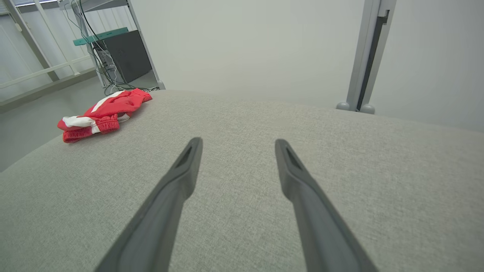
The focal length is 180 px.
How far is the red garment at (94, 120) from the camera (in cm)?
41.0
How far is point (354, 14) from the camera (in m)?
0.47
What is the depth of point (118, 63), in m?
1.81
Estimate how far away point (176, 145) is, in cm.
30.6
